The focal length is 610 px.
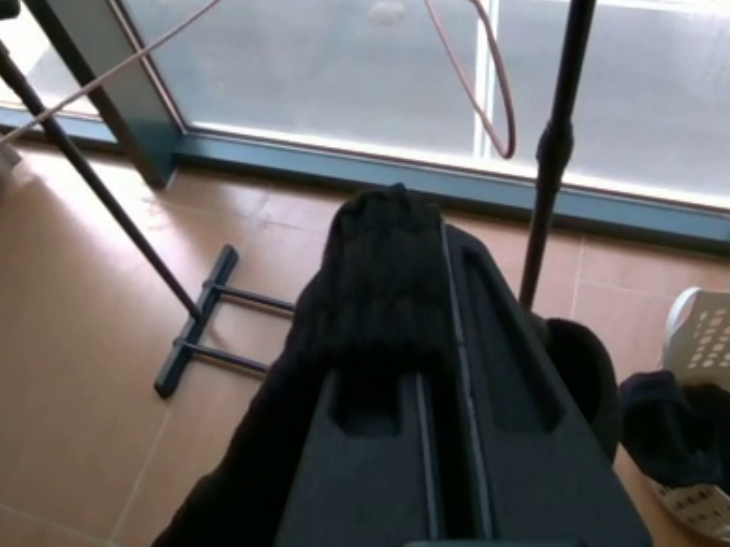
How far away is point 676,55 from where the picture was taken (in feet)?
3.499

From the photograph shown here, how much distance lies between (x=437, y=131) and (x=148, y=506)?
1.047 meters

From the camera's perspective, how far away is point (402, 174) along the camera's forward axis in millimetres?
1535

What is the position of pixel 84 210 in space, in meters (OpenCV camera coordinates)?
(-0.772, -0.175, 1.666)

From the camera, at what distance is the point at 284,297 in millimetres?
1448

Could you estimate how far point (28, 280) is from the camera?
1562 mm

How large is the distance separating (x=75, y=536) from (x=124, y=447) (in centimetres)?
19.1

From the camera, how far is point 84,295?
151.6 cm

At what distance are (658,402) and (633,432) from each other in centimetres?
7.0

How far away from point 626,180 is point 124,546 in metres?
1.346

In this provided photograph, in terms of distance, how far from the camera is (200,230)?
1582 millimetres

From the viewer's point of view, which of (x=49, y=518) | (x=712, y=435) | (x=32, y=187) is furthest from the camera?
(x=32, y=187)

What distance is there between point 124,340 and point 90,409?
173 mm

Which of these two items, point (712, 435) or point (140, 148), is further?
point (140, 148)

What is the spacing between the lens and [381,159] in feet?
5.128

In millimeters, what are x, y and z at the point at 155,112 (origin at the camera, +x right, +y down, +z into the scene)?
(-546, -419, 1573)

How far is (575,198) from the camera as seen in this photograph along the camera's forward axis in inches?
56.45

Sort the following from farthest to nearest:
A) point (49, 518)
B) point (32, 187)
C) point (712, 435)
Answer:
point (32, 187) > point (49, 518) > point (712, 435)

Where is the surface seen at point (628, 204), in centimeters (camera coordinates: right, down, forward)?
(62.4, -16.4, 141.3)

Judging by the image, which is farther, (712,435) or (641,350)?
(641,350)

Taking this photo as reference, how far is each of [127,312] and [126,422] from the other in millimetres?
280

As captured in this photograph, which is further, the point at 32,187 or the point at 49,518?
the point at 32,187

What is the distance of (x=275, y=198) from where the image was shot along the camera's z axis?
5.272ft
